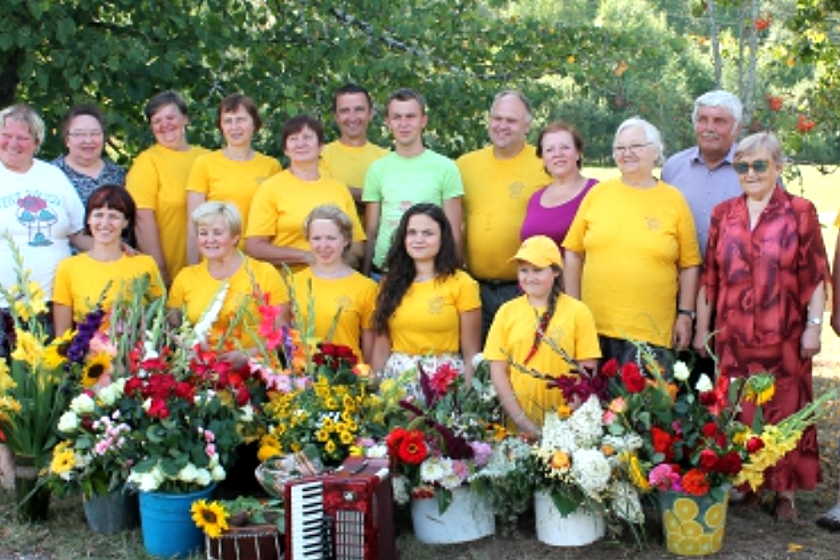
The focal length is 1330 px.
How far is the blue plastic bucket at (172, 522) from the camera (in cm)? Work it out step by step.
Edges: (138, 494), (211, 494)
True span ≈ 29.5 cm
Span in the image = 211 - 138 = 73 px
Distance = focal length · true span / span in the image = 1330 · 29.5 / 73 = 537.5 cm
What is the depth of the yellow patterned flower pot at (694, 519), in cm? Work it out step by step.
Edges: (662, 523), (726, 523)
True span ≈ 26.0 cm
Span in the image = 726 - 662 = 64 px
Distance = focal length · true span / span in the image = 1330 · 26.0 / 64 = 540.3 cm
